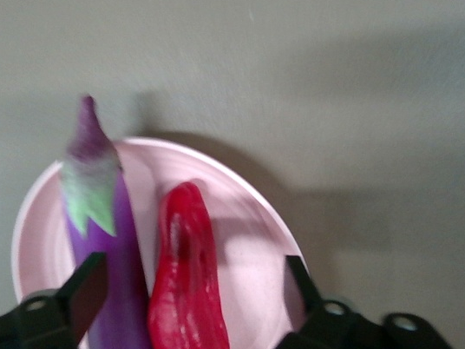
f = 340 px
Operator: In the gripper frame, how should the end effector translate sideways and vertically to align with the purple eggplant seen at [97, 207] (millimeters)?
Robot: Aligning the claw with the purple eggplant seen at [97, 207] in the end effector's frame takes 50mm to the left and 32mm up.
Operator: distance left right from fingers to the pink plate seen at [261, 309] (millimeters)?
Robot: Should be 38mm to the right.
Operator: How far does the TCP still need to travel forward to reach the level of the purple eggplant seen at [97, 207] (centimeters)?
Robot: The purple eggplant seen at [97, 207] is 0.9cm ahead.
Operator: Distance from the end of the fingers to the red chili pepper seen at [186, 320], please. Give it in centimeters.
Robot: The gap is 3.3cm.
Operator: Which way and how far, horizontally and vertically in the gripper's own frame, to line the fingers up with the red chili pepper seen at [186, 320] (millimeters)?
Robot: It's 6mm to the left and 30mm down in the gripper's frame.
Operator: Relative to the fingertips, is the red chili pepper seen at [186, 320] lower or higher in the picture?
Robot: In the picture, the red chili pepper seen at [186, 320] appears lower than the fingertips.
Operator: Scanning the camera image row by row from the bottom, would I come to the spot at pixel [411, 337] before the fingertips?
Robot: Yes.
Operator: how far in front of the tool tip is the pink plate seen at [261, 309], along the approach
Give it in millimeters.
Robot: The pink plate seen at [261, 309]: 41mm.
